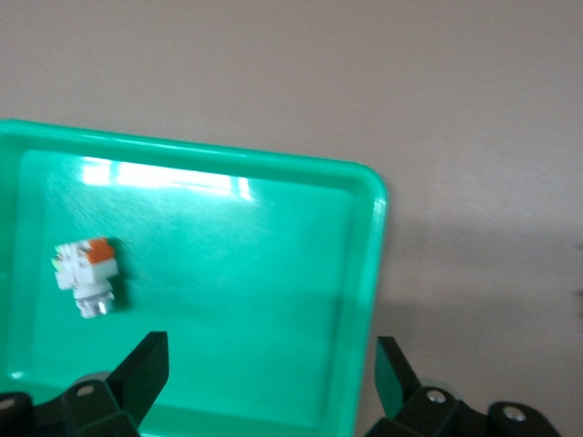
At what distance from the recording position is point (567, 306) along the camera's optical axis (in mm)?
298

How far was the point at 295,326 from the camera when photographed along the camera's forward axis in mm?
306

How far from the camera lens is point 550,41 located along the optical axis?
28.5 centimetres

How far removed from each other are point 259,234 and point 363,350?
12.7cm

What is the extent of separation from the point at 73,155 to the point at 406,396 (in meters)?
0.320

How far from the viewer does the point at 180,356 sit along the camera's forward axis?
1.025ft

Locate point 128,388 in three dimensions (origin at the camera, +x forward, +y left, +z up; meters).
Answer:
(0.116, 0.055, -0.055)

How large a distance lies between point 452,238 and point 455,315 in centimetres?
6.6

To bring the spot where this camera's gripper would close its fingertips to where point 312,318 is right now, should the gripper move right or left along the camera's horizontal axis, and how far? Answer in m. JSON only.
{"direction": "right", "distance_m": 0.026}

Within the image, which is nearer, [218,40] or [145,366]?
[145,366]

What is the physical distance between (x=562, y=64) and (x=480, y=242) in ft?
0.521

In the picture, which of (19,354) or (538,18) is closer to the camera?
(538,18)

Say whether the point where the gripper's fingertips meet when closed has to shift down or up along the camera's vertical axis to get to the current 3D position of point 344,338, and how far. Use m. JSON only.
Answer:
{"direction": "down", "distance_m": 0.034}

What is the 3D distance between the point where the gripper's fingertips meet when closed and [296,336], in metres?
0.147

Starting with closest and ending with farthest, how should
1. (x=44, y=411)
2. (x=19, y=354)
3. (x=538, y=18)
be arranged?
(x=44, y=411)
(x=538, y=18)
(x=19, y=354)

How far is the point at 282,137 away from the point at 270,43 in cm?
8.0

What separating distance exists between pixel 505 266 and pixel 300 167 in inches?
7.61

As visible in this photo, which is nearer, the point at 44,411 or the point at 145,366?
the point at 44,411

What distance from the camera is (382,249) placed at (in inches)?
11.85

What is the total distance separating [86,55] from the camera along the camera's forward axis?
0.301m

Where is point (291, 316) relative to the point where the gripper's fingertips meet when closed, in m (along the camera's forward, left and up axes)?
(0.141, -0.007, -0.019)

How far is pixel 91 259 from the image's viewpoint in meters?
0.277

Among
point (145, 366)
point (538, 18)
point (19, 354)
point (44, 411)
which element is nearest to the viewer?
point (44, 411)

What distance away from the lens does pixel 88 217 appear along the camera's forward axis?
0.309 metres

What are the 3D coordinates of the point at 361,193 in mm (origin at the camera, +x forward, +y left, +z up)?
(287, -54, 23)

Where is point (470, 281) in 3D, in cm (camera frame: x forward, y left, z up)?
(30.0, -15.0, -5.1)

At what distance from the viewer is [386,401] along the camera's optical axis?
0.131m
